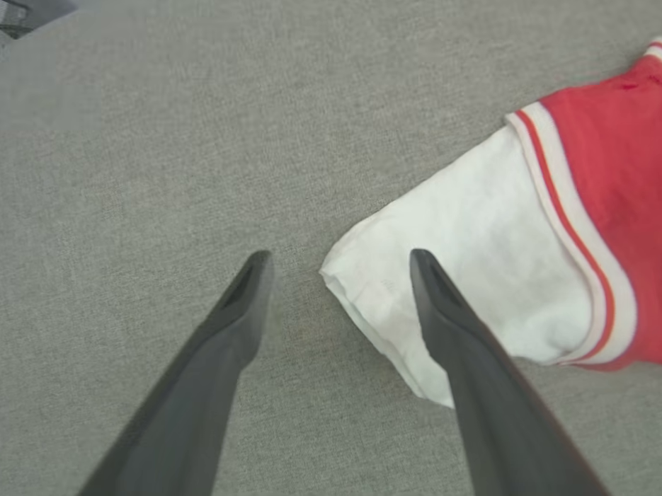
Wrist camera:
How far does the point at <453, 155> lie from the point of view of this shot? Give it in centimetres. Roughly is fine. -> 17 centimetres
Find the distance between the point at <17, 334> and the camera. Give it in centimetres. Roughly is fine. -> 19 centimetres
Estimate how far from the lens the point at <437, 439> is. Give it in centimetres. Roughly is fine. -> 17 centimetres
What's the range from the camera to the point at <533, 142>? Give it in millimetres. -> 166 millimetres
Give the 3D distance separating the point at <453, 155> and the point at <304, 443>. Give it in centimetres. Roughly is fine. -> 16 centimetres
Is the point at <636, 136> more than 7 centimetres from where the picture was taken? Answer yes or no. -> Yes
